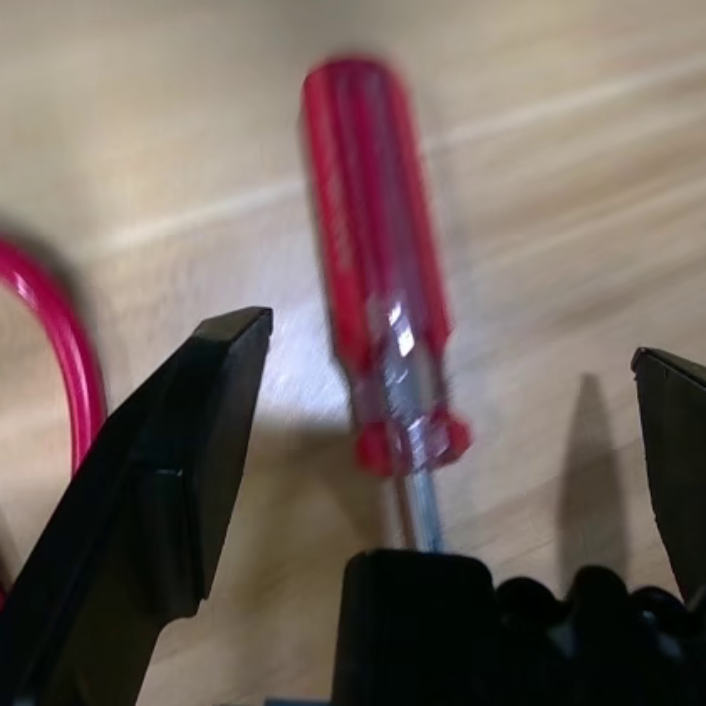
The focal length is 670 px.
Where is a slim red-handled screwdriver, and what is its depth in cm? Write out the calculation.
Position in the image: (369, 190)
Edge pixels: (327, 313), (444, 293)
Apparent span = sqrt((444 - 327)^2 + (313 - 293)^2) = 119 px
True span ≈ 2.4 cm
Distance from the camera = focal length * true span / apparent span = 670 * 2.4 / 119 = 13.5 cm
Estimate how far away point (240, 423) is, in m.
0.110
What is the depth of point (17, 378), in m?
0.137
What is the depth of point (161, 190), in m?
0.149
